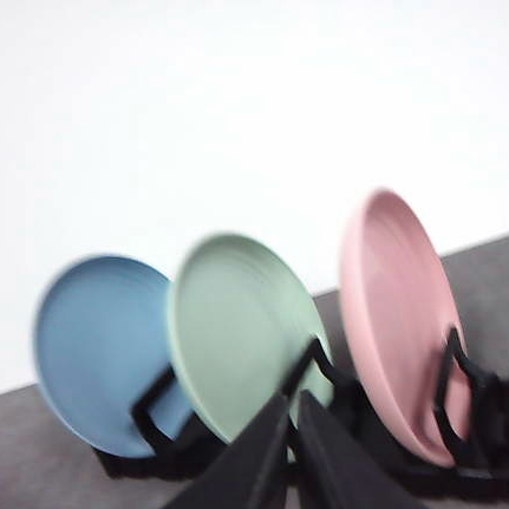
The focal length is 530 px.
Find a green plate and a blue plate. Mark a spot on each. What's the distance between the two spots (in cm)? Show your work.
Green plate: at (245, 319), depth ≈ 48.4 cm
Blue plate: at (99, 341), depth ≈ 52.5 cm
Offset in the image plane ≈ 14.8 cm
Depth offset = 52.5 − 48.4 = 4.1 cm
Total distance = √(offset in the image plane² + depth offset²) = √(14.8² + 4.1²) = 15.4 cm
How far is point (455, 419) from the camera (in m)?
0.42
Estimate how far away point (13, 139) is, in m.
0.71
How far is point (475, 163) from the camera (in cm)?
72.8
